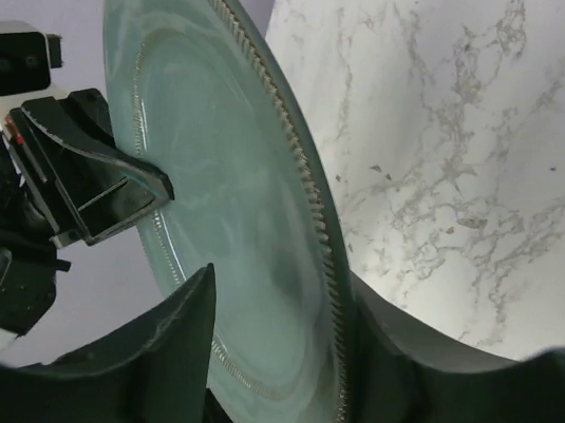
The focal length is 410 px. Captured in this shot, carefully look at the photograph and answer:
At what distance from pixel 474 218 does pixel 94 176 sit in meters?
0.291

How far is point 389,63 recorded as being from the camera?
0.438 m

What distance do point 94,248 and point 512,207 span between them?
2.192ft

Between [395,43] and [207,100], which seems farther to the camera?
[395,43]

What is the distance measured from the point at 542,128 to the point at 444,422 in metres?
0.309

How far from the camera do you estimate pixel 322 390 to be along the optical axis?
0.437 feet

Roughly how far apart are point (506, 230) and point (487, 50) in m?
0.152

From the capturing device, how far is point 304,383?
0.152 meters

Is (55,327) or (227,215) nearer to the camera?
(227,215)

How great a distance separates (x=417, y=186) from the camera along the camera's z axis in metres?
0.390

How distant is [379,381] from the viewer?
0.082 m

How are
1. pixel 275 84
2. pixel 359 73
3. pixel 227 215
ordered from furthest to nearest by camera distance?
pixel 359 73 → pixel 227 215 → pixel 275 84

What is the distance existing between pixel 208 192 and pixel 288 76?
17.63 inches

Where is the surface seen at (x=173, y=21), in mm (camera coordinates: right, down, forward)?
(-42, -74, 160)

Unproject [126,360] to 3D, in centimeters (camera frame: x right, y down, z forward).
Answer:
(-2.6, 2.5, 6.9)

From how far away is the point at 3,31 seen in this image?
265 millimetres

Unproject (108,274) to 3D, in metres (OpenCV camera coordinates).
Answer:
(-0.326, 0.119, 0.767)

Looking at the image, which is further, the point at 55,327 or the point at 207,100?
the point at 55,327

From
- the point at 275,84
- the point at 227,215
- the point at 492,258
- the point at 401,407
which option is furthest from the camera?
the point at 492,258

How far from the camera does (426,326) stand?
9.0 centimetres

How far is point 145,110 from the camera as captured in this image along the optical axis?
0.737 feet

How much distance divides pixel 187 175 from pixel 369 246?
10.45 inches

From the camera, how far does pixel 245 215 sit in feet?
0.581
